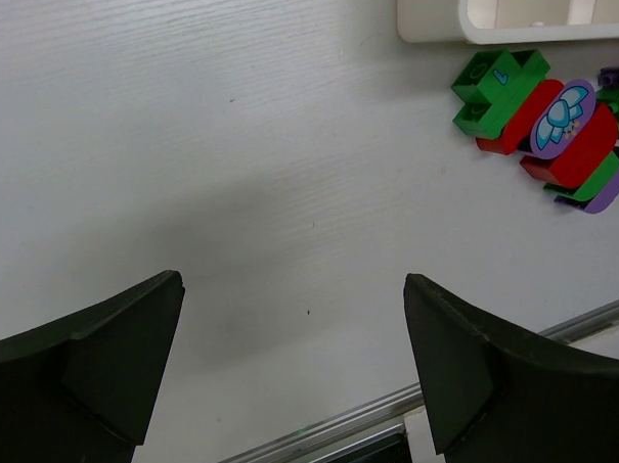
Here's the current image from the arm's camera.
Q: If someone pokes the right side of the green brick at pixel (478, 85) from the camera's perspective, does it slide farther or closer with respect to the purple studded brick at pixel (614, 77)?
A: farther
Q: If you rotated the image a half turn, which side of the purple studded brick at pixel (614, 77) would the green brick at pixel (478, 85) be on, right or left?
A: right
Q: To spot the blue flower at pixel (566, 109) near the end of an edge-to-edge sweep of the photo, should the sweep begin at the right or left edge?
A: left
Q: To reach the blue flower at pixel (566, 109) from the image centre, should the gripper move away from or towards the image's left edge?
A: away from
